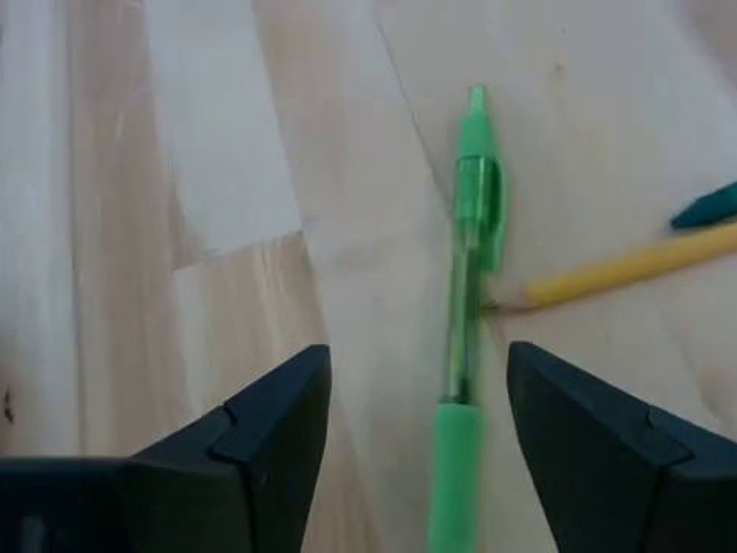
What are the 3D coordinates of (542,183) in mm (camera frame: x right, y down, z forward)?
(52, -28, 148)

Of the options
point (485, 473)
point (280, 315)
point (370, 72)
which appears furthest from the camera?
point (370, 72)

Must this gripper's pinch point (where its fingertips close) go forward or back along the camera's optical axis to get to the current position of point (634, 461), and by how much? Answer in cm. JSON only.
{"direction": "back", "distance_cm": 4.8}

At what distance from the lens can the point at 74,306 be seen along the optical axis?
6.49 inches

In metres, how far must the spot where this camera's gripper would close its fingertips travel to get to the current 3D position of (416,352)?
0.028

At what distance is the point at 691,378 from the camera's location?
121 mm

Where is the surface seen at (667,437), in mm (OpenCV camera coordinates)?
(39, 21, 64)

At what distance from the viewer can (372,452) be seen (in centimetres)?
13.0

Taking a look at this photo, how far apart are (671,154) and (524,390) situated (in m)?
0.095

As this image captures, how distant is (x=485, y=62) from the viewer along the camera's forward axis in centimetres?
16.8

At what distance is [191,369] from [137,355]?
0.019 m

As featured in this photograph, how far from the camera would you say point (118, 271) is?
0.546 feet

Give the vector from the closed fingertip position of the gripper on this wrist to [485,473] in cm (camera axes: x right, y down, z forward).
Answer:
(1.8, 2.9, 1.4)

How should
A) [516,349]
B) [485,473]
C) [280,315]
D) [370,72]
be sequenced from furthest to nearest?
[370,72] → [280,315] → [485,473] → [516,349]

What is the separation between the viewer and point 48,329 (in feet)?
0.537

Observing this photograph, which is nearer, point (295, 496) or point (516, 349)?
point (295, 496)

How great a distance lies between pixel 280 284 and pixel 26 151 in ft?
0.411

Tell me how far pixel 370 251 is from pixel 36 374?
0.373ft

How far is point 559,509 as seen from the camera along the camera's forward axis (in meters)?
0.082

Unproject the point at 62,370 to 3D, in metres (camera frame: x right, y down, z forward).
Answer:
(-0.097, 0.030, 0.157)

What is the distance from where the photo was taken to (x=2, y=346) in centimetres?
16.5

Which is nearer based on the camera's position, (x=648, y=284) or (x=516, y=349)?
(x=516, y=349)

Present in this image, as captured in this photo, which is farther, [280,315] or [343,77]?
[343,77]

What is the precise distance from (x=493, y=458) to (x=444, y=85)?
0.390 ft

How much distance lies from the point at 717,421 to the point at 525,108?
0.340 ft

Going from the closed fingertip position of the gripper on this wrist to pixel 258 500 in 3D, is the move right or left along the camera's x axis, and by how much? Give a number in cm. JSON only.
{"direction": "left", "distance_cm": 2.6}

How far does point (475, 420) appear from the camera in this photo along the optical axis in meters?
0.126
